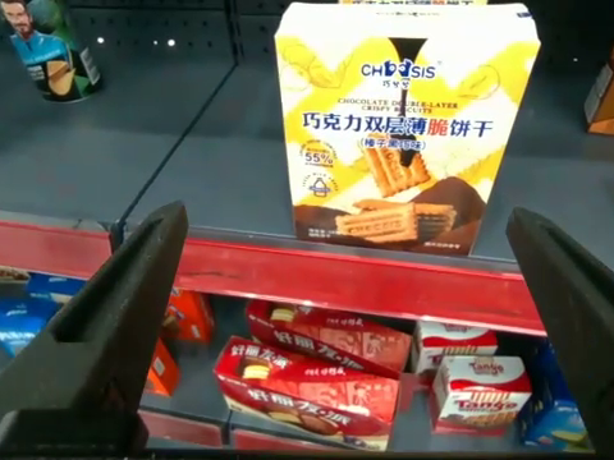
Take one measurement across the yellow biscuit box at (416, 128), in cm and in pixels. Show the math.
Physical span ≈ 10.9 cm
Edge pixels: (284, 128), (510, 129)
Span in the image = √((510 - 284)² + (129 - 128)²) = 226 px
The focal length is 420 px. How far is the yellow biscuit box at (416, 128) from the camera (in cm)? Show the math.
Depth = focal length × physical span / span in the image = 420 × 10.9 / 226 = 20.3 cm
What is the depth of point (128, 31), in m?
0.486
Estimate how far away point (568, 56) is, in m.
0.426
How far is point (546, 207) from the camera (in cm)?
29.7
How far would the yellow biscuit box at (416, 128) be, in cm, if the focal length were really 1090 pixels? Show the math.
Depth = focal length × physical span / span in the image = 1090 × 10.9 / 226 = 52.6 cm
